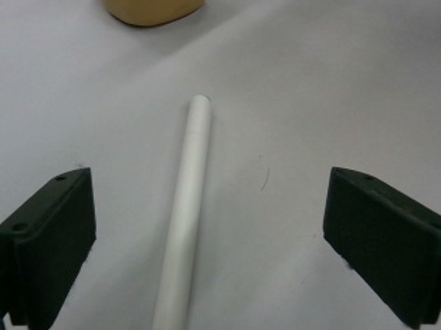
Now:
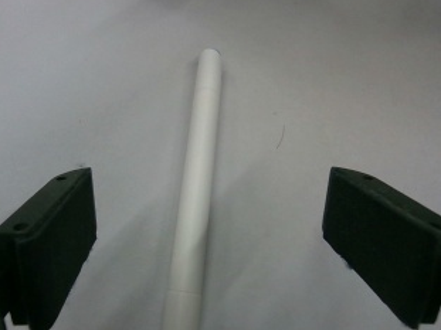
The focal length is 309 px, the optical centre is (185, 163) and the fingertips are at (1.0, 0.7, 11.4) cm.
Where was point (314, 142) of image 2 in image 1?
[297, 184]
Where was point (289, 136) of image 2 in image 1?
[274, 179]
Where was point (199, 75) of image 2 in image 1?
[189, 117]
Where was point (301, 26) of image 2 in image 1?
[288, 75]
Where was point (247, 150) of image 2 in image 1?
[233, 191]
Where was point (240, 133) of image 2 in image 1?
[227, 174]
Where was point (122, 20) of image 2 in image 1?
[118, 65]
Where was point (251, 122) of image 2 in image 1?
[238, 164]
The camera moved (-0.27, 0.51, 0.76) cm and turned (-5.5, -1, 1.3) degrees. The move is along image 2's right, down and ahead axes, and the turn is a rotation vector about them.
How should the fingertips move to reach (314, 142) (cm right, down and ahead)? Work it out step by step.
Same point in image 1: (297, 184)
Lens distortion: small
Without the rotation = (297, 184) rotated by (5.5, 1, -1.3) degrees = (303, 152)
Parallax in x = 303 - 314 = -11 px
Pixels from centre = 303 - 185 = 118 px
Depth = (focal length · move right - pixels from centre · move ahead) / parallax = (309 · (-0.27) - 118 · 0.76) / (-11) = (-83.43 - 89.68) / (-11) = -173.11 / (-11) = 15.7 cm
Right of the camera = (x - centre x) · depth / focal length = (314 - 185) · 15.7 / 309 = 6.6 cm
Down from the camera = (y - centre y) · depth / focal length = (142 - 163) · 15.7 / 309 = -1.1 cm
From the fingertips = (right, down, depth) - fingertips = (6.6, -1.1, 15.7) - (1.0, 0.7, 11.4) = (5.6, -1.8, 4.3) cm
Would the fingertips close on that exact spot? no
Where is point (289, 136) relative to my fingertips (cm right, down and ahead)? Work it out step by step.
Same point in image 1: (274, 179)
Lens distortion: small
Without the rotation = (274, 179) rotated by (5.5, 1, -1.3) degrees = (280, 147)
Parallax in y = 147 - 136 = 11 px
Pixels from centre = 147 - 163 = -16 px
Depth = (focal length · move down - pixels from centre · move ahead) / parallax = (309 · 0.51 - (-16) · 0.76) / 11 = (157.59 - (-12.16)) / 11 = 169.75 / 11 = 15.4 cm
Right of the camera = (x - centre x) · depth / focal length = (289 - 185) · 15.4 / 309 = 5.2 cm
Down from the camera = (y - centre y) · depth / focal length = (136 - 163) · 15.4 / 309 = -1.3 cm
From the fingertips = (right, down, depth) - fingertips = (5.2, -1.3, 15.4) - (1.0, 0.7, 11.4) = (4.2, -2.0, 4.0) cm
Would the fingertips close on that exact spot? no
